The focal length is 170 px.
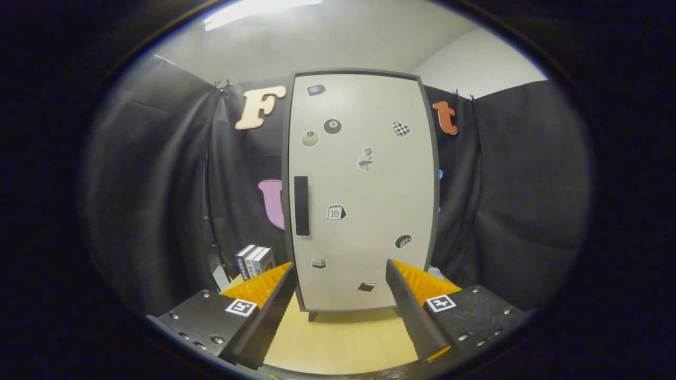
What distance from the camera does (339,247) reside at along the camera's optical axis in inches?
13.30

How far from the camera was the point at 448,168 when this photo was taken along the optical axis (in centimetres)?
93.0

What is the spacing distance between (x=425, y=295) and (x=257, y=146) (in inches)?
38.16

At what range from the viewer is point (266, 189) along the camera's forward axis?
33.00 inches

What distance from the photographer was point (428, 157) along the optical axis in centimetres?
32.0

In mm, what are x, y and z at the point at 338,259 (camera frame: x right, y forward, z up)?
(-9, 341, -151)

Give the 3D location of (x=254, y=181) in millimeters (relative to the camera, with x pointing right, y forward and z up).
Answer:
(-464, 832, 92)

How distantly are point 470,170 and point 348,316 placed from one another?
113.6 centimetres

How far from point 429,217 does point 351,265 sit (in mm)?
201

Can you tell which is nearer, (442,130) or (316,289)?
(316,289)

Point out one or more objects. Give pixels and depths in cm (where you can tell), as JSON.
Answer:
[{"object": "dark vertical handle", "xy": [302, 206], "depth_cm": 32.1}, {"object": "cabinet door", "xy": [369, 211], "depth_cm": 33.0}, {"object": "light wooden desk", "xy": [344, 338]}]

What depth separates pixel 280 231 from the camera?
85.9 cm

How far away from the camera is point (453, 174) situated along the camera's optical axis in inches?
37.01

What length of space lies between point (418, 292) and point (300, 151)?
0.314 meters

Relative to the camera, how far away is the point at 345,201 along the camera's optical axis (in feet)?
1.076

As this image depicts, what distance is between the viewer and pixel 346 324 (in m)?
0.429

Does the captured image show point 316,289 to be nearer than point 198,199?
Yes

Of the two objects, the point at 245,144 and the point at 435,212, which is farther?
the point at 245,144
